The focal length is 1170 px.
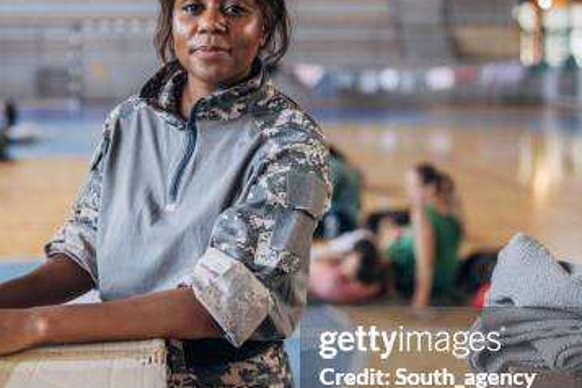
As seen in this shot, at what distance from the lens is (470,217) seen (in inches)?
364

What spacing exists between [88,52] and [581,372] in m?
23.2

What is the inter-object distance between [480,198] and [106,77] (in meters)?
14.5

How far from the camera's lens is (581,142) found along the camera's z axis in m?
15.8

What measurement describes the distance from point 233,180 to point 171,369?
0.28 metres

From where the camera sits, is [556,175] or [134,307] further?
[556,175]

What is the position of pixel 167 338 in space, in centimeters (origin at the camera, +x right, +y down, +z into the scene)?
(-15, 17, 141)

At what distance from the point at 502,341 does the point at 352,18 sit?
25.9 m

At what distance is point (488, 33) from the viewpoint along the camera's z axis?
27.5 meters

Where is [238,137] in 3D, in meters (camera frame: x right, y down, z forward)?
(-0.07, -0.07, 1.57)

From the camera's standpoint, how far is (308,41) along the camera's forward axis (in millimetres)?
25753

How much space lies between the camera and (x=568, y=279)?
4.57ft

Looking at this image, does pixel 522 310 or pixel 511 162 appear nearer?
pixel 522 310

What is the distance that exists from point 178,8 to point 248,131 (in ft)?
0.70

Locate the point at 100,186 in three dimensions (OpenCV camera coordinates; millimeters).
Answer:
(-280, -11, 1712)

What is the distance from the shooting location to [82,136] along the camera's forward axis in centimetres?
1619

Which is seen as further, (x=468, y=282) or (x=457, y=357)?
(x=468, y=282)

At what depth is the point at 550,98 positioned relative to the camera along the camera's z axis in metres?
25.3

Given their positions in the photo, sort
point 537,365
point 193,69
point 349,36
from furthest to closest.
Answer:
point 349,36, point 193,69, point 537,365

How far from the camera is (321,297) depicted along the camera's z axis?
637 cm

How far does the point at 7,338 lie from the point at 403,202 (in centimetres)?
889

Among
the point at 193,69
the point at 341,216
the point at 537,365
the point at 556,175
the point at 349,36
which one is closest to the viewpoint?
the point at 537,365

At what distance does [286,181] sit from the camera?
58.5 inches
